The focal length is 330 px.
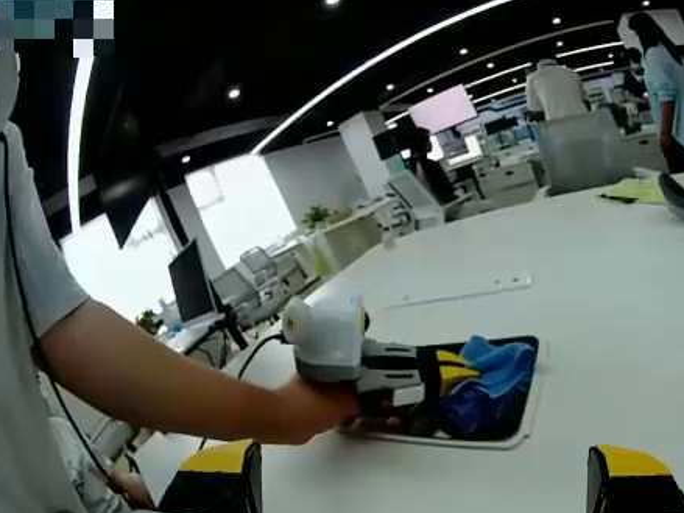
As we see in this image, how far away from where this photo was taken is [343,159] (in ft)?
21.033

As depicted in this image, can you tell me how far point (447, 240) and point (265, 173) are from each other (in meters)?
5.133

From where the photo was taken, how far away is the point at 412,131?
7.785ft

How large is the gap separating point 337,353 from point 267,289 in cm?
376.6

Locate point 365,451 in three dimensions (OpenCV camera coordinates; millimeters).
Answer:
(17, 201, 299)

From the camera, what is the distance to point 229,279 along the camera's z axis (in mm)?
3747

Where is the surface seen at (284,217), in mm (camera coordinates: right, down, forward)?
(-1010, -683, 5637)

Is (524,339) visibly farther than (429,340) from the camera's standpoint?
No

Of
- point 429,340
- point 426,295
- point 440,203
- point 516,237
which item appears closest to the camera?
point 429,340

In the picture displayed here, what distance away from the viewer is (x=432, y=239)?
103.3 centimetres

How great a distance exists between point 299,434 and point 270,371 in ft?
1.245

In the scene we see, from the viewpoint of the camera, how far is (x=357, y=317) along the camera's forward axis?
28.8cm

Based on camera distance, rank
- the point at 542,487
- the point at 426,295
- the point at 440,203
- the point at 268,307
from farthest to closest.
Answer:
the point at 268,307
the point at 440,203
the point at 426,295
the point at 542,487

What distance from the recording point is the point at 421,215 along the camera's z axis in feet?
7.744

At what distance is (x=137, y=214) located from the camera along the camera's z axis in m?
0.903

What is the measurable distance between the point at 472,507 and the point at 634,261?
0.428m

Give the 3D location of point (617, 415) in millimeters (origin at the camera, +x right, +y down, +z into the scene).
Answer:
(216, 124, 170)

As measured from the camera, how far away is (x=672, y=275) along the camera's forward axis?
0.265 metres

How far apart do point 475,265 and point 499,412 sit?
432 millimetres

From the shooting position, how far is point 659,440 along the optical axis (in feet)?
0.402

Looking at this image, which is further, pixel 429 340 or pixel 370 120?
pixel 370 120

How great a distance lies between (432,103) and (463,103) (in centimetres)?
29.8

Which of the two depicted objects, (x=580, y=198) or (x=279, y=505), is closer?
(x=279, y=505)
